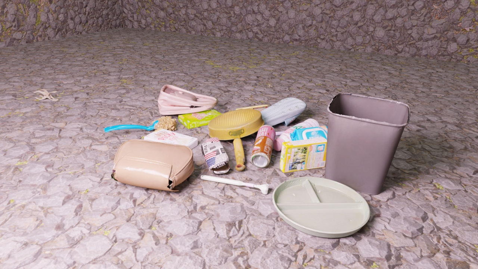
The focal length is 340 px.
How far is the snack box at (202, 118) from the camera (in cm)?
130.4
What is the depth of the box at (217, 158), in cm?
100.3
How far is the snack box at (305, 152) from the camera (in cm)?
99.8
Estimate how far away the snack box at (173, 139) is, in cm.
111.7
